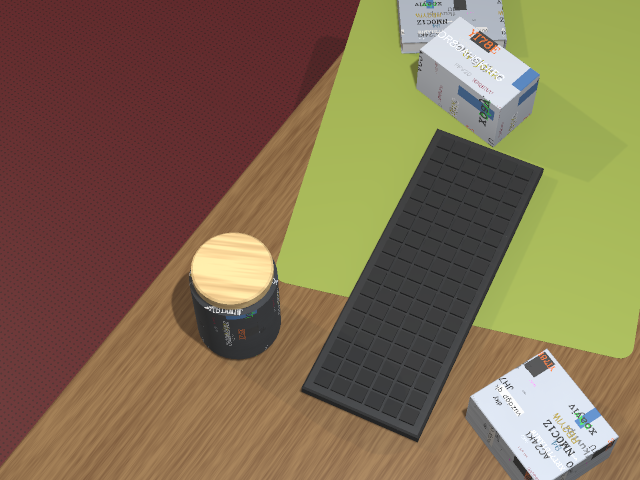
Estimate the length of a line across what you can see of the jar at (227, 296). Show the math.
Real span: about 8.5 cm
Endpoints: (193, 302), (278, 288)
Span in the image = sqrt((278 - 193)^2 + (302 - 288)^2) = 86 px
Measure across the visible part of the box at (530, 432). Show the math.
Real span: about 10.6 cm
Endpoints: (497, 458), (583, 393)
Span in the image = sqrt((583 - 497)^2 + (458 - 393)^2) = 108 px
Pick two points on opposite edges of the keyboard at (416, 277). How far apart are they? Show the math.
Real span: about 13.0 cm
Endpoints: (370, 256), (480, 307)
Span in the image = sqrt((480 - 370)^2 + (307 - 256)^2) = 121 px
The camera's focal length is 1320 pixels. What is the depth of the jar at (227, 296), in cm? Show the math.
Distance from the camera = focal length * real span / span in the image = 1320 * 8.5 / 86 = 130.5 cm
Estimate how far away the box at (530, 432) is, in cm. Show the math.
Distance from the camera = focal length * real span / span in the image = 1320 * 10.6 / 108 = 129.6 cm
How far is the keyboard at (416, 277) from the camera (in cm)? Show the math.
Distance from the camera = focal length * real span / span in the image = 1320 * 13.0 / 121 = 141.8 cm
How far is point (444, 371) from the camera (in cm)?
135.6
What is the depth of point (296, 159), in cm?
150.8
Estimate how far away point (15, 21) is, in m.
2.736
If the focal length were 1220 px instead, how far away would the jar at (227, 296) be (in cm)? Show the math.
Distance from the camera = focal length * real span / span in the image = 1220 * 8.5 / 86 = 120.6 cm
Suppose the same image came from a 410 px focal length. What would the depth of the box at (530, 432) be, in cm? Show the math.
Distance from the camera = focal length * real span / span in the image = 410 * 10.6 / 108 = 40.2 cm
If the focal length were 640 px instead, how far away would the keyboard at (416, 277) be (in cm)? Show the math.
Distance from the camera = focal length * real span / span in the image = 640 * 13.0 / 121 = 68.8 cm
